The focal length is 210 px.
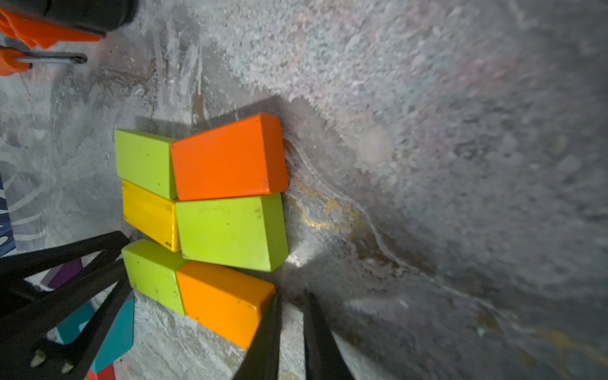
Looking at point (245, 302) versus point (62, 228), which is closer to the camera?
point (245, 302)

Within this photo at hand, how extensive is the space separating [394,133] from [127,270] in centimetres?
17.9

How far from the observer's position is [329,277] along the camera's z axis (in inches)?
3.50

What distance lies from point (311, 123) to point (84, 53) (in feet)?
0.677

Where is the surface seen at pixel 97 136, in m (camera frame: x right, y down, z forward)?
(-0.163, -0.037, 0.175)

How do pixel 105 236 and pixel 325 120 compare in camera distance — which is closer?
pixel 325 120

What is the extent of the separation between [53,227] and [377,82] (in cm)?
38.8

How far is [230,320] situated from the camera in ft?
0.316

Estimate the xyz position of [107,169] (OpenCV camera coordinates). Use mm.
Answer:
(-152, -12, 173)

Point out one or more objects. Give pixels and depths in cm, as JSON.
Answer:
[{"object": "orange brick", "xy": [223, 302], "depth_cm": 9.7}]

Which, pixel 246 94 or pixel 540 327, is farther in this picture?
pixel 246 94

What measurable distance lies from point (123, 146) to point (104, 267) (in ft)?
0.270

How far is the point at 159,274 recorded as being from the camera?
0.121 metres

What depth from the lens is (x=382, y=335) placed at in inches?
3.20

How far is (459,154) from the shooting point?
0.206ft

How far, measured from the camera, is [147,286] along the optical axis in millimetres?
133

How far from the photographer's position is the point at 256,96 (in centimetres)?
9.4

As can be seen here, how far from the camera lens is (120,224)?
17.5cm
